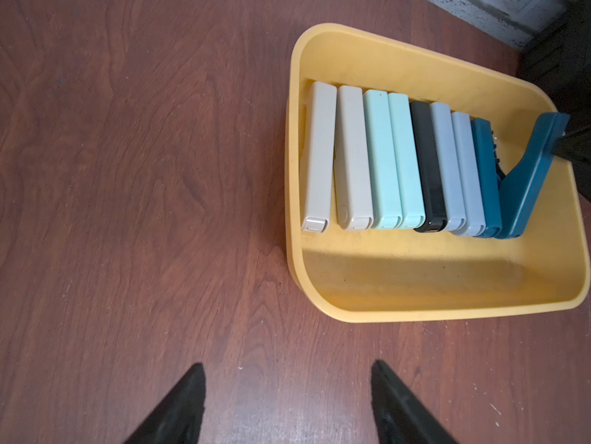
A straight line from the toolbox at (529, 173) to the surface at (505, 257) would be 0.111 m long.
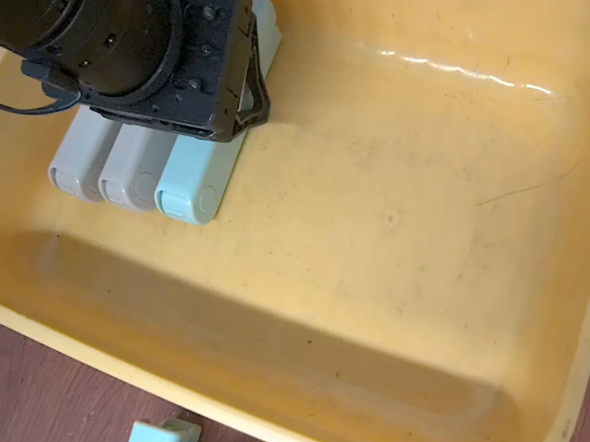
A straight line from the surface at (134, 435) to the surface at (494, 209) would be 0.230 m long.
